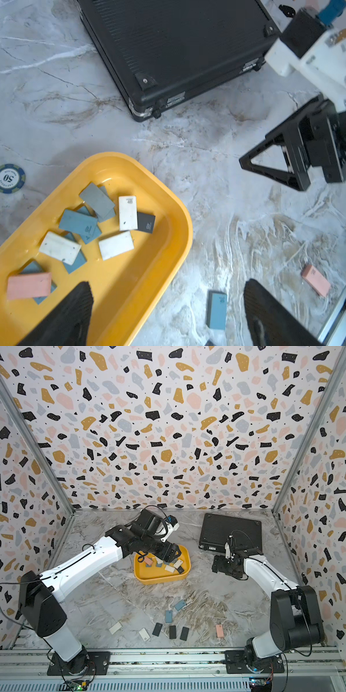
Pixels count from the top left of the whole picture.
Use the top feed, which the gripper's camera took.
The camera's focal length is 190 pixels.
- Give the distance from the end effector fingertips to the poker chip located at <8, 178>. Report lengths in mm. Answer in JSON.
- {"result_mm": 287}
